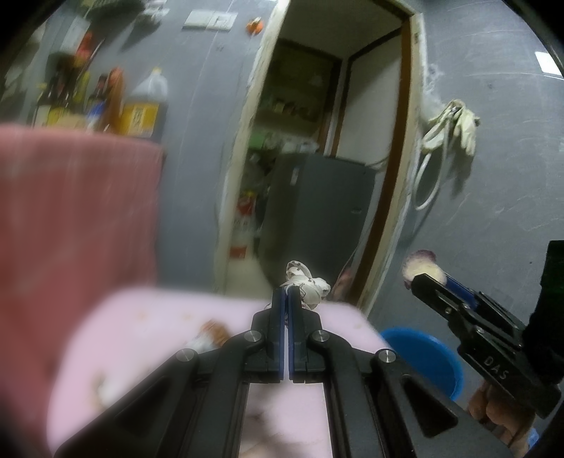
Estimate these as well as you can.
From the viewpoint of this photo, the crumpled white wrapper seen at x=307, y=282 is 14.2 centimetres away.
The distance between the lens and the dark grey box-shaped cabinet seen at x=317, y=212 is 116.3 centimetres.
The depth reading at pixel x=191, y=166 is 59.8 centimetres.
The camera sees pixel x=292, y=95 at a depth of 172.7 centimetres.
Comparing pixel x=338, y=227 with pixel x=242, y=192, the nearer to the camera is pixel x=338, y=227.
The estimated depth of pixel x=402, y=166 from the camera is 82.8 centimetres.
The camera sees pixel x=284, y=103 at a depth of 174.2 centimetres.
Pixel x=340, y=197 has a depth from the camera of 118.3 centimetres.
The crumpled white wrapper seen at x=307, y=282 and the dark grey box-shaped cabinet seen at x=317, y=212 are 104.9 centimetres apart.
